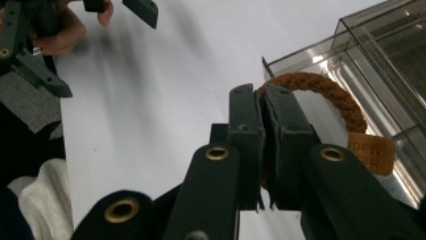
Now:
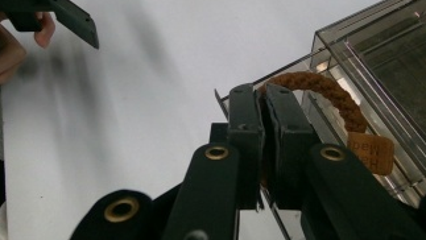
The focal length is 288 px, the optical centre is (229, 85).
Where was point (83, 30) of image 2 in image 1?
[146, 13]
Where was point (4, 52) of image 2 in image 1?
[71, 28]
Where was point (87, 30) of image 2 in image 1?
[150, 13]
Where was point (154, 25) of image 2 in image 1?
[191, 14]
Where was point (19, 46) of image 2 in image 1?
[81, 25]
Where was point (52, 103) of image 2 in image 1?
[101, 75]
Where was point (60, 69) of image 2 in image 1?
[108, 47]
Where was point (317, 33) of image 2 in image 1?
[341, 20]
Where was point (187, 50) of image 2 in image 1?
[220, 36]
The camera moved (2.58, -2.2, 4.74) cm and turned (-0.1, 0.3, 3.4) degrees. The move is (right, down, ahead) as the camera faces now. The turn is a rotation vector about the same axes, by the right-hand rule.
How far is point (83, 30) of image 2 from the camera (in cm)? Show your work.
In image 1: (146, 13)
Lens distortion: small
With the camera's turn undone = (146, 13) rotated by (0.1, -0.3, -3.4) degrees = (140, 17)
Shift in x = 140 − 83 = 57 px
Pixels from centre = 140 − 229 = -89 px
Depth = (focal length × move right − pixels from centre × move ahead) / shift = (288 × 2.58 − (-89) × 4.74) / 57 = (743.04 − (-421.86)) / 57 = 1164.9 / 57 = 20.4 cm
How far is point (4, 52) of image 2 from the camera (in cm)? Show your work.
In image 1: (71, 28)
Lens distortion: small
With the camera's turn undone = (71, 28) rotated by (0.1, -0.3, -3.4) degrees = (66, 37)
Shift in x = 66 − 4 = 62 px
Pixels from centre = 66 − 229 = -163 px
Depth = (focal length × move right − pixels from centre × move ahead) / shift = (288 × 2.58 − (-163) × 4.74) / 62 = (743.04 − (-772.62)) / 62 = 1515.66 / 62 = 24.4 cm
